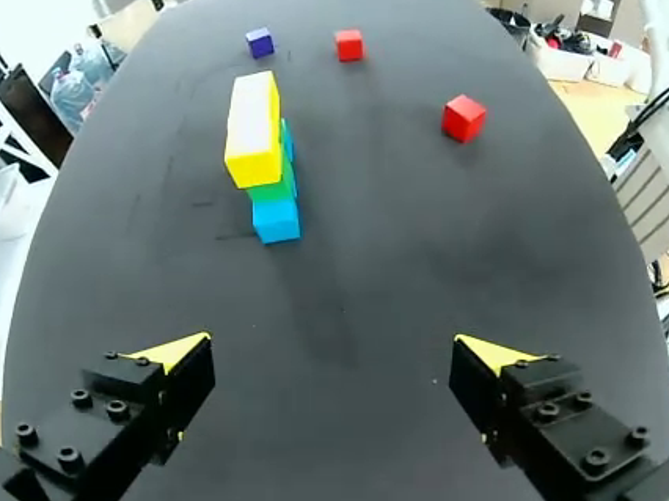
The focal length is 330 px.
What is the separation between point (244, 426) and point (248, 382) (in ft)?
0.11

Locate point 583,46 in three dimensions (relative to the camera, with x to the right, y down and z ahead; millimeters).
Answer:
(1477, -1142, 1238)

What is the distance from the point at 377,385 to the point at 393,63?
35.5 centimetres

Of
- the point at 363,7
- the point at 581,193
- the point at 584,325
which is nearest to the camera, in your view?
the point at 584,325

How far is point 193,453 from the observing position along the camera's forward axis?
0.19m

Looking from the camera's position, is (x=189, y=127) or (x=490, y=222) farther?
(x=189, y=127)

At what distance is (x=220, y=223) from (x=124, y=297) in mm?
114

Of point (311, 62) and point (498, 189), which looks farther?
point (311, 62)

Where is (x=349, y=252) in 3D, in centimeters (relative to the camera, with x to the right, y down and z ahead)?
(1.1, 0.1, 25.3)

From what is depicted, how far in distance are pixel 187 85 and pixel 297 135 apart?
0.700ft

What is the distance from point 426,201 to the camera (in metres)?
0.27

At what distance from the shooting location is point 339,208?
0.890ft

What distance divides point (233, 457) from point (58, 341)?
0.21 meters

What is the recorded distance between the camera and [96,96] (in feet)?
4.99

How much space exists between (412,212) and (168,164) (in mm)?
256

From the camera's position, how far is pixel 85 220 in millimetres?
297

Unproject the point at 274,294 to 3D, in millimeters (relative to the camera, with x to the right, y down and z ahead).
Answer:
(-45, 33, 245)

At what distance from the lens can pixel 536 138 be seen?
286 millimetres

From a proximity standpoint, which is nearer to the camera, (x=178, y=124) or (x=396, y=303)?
(x=396, y=303)

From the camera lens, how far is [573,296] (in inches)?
8.44

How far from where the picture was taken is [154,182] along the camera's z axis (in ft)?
1.01

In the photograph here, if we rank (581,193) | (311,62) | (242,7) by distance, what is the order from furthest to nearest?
(242,7) > (311,62) > (581,193)

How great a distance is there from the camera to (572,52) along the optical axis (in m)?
1.25
